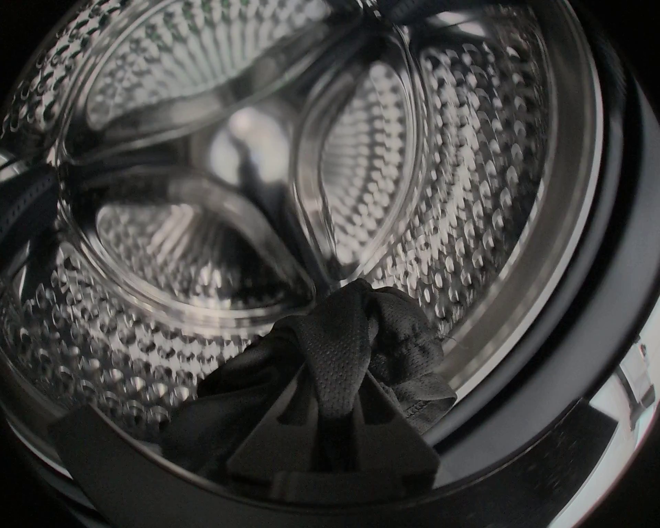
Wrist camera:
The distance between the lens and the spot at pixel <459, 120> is 0.158 metres.
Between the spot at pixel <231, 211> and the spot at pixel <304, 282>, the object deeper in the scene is the spot at pixel <304, 282>.
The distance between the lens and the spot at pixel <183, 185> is 0.132 metres.
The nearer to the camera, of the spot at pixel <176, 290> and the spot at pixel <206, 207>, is the spot at pixel <206, 207>.
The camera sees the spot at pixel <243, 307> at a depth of 0.264 metres.
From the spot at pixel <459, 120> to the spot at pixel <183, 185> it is 0.328 metres.
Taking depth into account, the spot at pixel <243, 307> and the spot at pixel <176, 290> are 0.105 metres apart.
